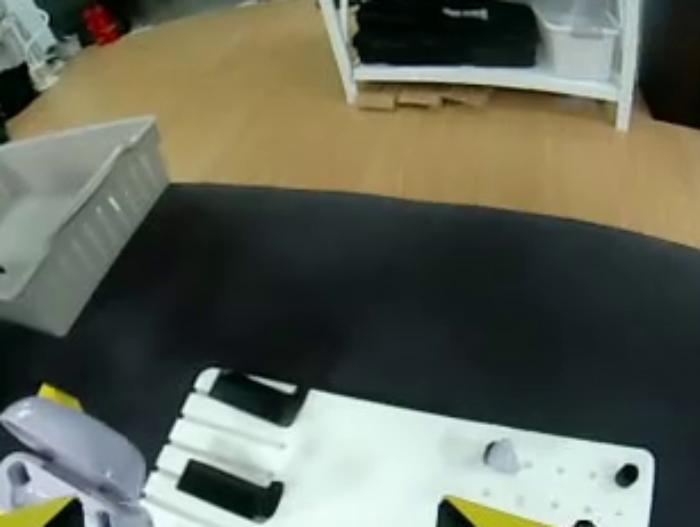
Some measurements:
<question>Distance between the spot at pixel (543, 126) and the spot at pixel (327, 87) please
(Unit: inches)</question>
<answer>roughly 39.8 in</answer>
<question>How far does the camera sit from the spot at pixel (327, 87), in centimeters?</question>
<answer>roughly 219.4 cm</answer>
